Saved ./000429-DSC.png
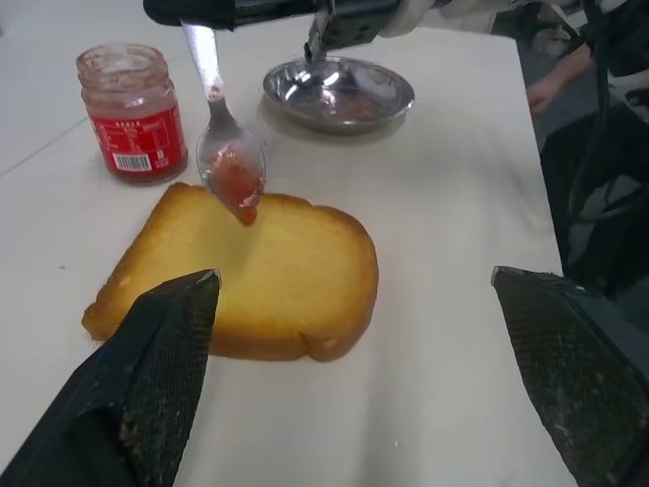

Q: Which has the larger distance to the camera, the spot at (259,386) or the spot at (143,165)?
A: the spot at (143,165)
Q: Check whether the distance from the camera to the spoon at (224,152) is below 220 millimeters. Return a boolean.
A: true
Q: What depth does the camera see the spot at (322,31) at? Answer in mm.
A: roughly 179 millimeters
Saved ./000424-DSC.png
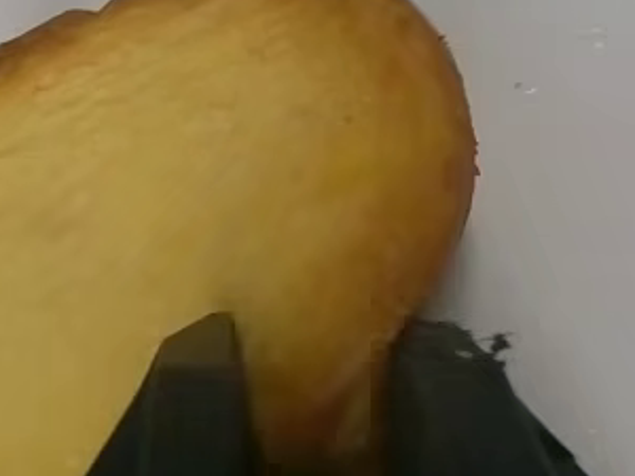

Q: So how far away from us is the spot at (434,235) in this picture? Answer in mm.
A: roughly 98 millimeters
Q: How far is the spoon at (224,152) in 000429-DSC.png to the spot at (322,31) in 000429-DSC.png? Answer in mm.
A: roughly 72 millimeters
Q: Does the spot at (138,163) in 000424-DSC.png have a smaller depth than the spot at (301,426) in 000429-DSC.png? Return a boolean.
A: true
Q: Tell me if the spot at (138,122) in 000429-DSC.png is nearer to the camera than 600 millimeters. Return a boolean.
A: true
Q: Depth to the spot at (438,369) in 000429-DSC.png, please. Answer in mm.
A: roughly 196 millimeters
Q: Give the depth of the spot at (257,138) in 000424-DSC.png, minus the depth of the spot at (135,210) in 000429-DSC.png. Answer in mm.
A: -154 millimeters
